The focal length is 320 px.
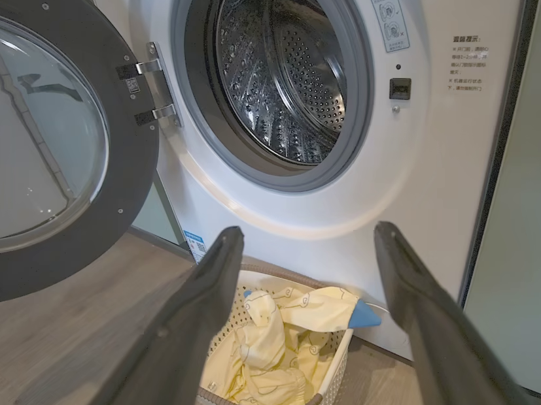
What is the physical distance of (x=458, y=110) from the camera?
0.902 feet

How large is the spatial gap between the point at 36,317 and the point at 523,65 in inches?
42.36

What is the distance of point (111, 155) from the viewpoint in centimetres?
51.1

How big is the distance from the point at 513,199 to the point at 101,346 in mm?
810

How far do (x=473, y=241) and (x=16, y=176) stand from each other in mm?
582

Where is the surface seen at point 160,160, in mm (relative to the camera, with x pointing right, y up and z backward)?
(-217, 84, -664)

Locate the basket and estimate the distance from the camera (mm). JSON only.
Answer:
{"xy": [335, 376], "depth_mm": 413}

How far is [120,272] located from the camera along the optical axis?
37.38 inches

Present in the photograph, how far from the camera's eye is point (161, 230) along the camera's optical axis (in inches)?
34.16

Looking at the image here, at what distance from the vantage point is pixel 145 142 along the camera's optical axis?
1.803 feet

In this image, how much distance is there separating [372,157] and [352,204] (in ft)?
0.270

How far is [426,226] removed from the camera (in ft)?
1.191

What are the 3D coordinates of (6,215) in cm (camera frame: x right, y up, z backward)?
(-34.7, -1.7, -45.5)

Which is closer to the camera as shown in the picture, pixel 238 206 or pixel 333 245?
pixel 333 245

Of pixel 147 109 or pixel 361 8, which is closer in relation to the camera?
pixel 361 8

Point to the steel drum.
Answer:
(278, 70)

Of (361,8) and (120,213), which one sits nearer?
(361,8)

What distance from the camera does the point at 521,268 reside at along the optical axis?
0.318m

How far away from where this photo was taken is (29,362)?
73.6cm
